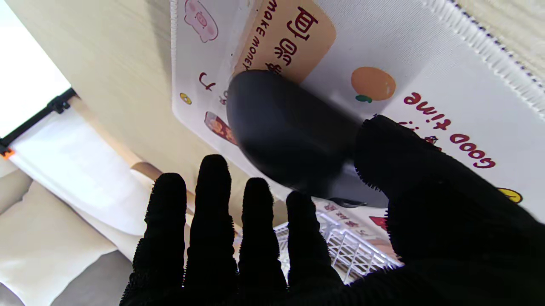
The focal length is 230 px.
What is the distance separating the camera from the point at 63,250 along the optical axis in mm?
490

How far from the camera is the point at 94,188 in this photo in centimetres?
54.9

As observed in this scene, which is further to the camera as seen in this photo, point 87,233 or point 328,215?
point 87,233

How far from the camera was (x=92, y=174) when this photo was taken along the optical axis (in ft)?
1.827

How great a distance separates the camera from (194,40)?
132 mm

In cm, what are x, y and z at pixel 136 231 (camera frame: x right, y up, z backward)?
(-30.2, -18.2, -54.6)

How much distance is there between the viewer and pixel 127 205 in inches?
21.99

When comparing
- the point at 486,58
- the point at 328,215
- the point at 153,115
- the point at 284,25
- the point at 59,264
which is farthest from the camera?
the point at 59,264

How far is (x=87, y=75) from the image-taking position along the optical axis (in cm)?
29.8

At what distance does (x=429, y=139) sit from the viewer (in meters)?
0.096

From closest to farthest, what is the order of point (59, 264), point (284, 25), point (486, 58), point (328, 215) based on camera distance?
point (486, 58) → point (284, 25) → point (328, 215) → point (59, 264)

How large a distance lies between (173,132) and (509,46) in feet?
0.948

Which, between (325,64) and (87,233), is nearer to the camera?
(325,64)

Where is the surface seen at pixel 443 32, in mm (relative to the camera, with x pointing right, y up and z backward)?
(52, 36, -67)

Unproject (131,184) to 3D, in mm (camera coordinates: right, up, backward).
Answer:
(-331, -76, -577)

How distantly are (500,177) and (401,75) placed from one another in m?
0.059

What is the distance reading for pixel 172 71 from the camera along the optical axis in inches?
6.70

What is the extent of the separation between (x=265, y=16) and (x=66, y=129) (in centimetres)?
68.3

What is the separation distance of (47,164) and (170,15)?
0.618 m

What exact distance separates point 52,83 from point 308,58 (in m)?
0.727

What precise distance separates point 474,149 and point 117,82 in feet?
1.002

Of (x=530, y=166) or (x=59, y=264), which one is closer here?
(x=530, y=166)

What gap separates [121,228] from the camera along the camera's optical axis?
54.0cm
